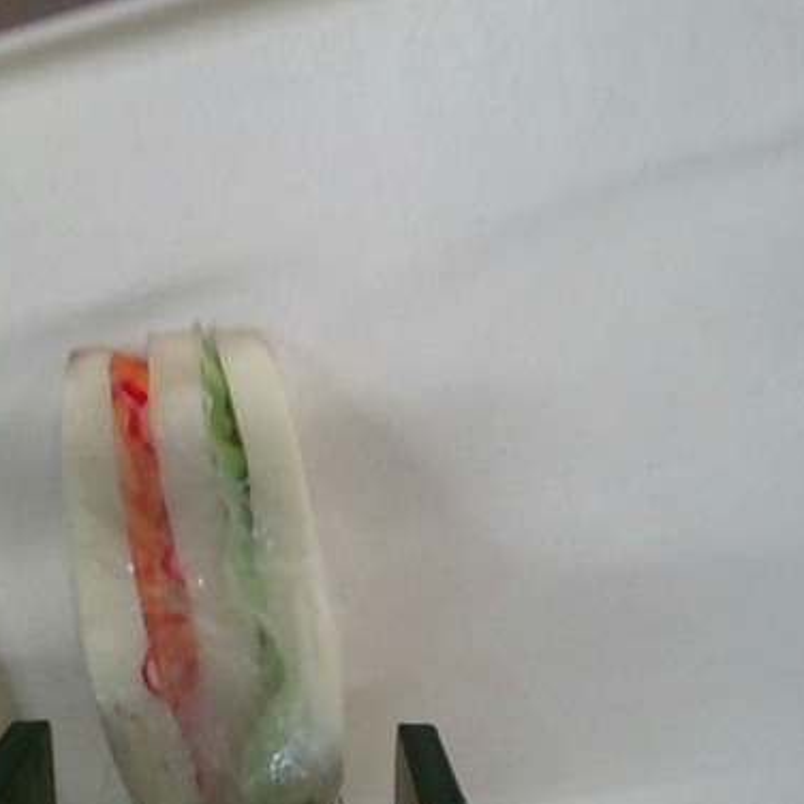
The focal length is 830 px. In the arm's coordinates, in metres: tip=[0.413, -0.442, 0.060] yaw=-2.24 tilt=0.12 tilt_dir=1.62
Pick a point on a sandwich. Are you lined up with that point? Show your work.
Sandwich: pixel (199, 606)
Spot straight below the gripper: (228, 753)
Offset right in the picture ≈ -0.004 m
Offset up in the picture ≈ 0.031 m
Picture right, in the arm's axes = (cos(yaw), sin(yaw)) = (cos(-2.24), sin(-2.24)) = (-0.620, -0.784)
Picture up, in the arm's axes = (-sin(yaw), cos(yaw)) = (0.784, -0.620)
Move = offset right · picture right + offset up · picture up = -0.004 · (-0.620, -0.784) + 0.031 · (0.784, -0.620) = (0.027, -0.016) m
New position = tip + move = (0.413, -0.442) + (0.027, -0.016) = (0.440, -0.458) m
Distance to move = √(0.027² + (-0.016)²) = 0.031 m
Lined up (within 0.02 m)? 0.031 ≥ 0.02, so no
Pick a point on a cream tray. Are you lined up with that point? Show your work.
Cream tray: pixel (670, 392)
Spot straight below the gripper: (228, 753)
Offset right in the picture ≈ 0.099 m
Offset up in the picture ≈ 0.064 m
Picture right, in the arm's axes = (cos(yaw), sin(yaw)) = (cos(-2.24), sin(-2.24)) = (-0.620, -0.784)
Picture up, in the arm's axes = (-sin(yaw), cos(yaw)) = (0.784, -0.620)
Move = offset right · picture right + offset up · picture up = 0.099 · (-0.620, -0.784) + 0.064 · (0.784, -0.620) = (-0.011, -0.117) m
New position = tip + move = (0.413, -0.442) + (-0.011, -0.117) = (0.402, -0.559) m
Distance to move = √((-0.011)² + (-0.117)²) = 0.118 m
Lined up (within 0.02 m)? 0.118 ≥ 0.02, so no
